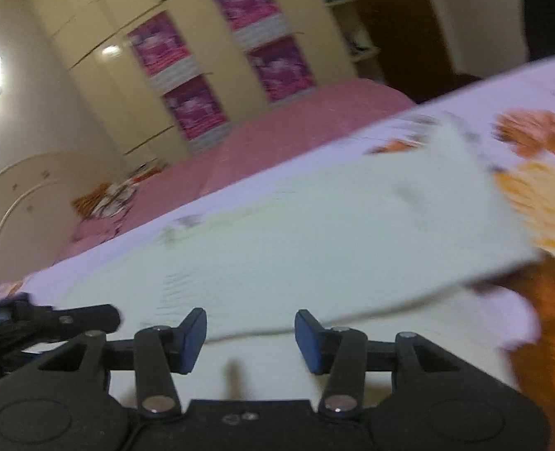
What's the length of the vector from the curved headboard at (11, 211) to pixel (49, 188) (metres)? about 0.349 meters
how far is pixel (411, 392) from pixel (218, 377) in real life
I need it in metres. about 0.144 meters
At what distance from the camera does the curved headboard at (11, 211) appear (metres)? about 1.166 meters
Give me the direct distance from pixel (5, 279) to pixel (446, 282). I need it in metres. about 1.657 meters
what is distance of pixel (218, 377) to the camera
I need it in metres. about 0.171 meters
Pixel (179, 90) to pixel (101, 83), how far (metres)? about 0.700 meters
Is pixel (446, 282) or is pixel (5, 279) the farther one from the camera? pixel (5, 279)
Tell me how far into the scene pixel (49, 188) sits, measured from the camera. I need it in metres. about 1.483 meters
